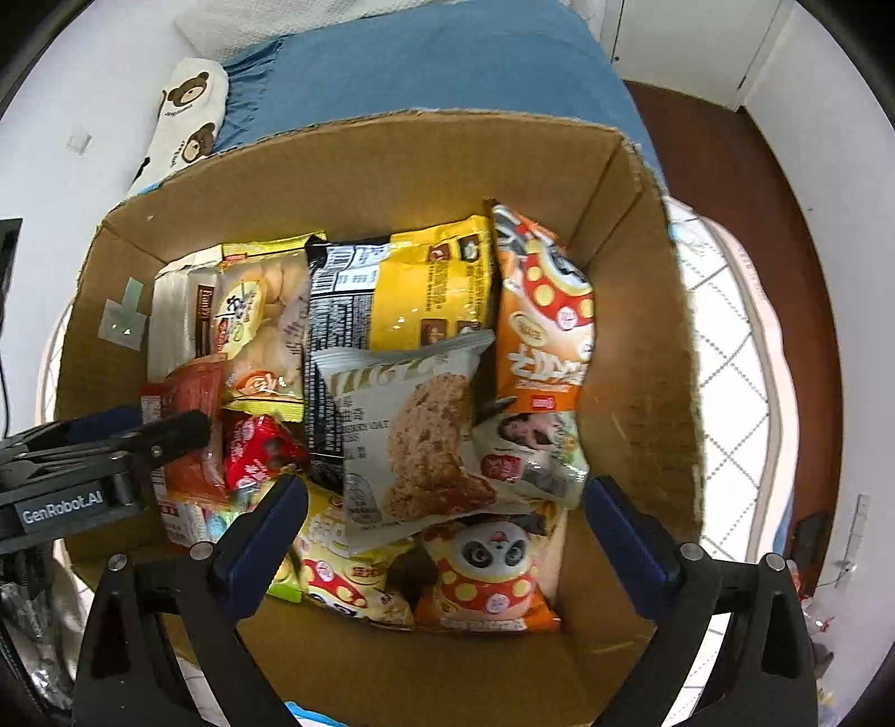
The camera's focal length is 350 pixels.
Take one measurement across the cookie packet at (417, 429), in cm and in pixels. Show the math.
Real size ≈ 7.2 cm
Opposite edges: (401, 351), (438, 523)
Apparent size = √((438 - 401)² + (523 - 351)²) = 176 px
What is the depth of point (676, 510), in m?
0.10
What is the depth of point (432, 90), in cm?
61.1
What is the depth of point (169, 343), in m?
0.18
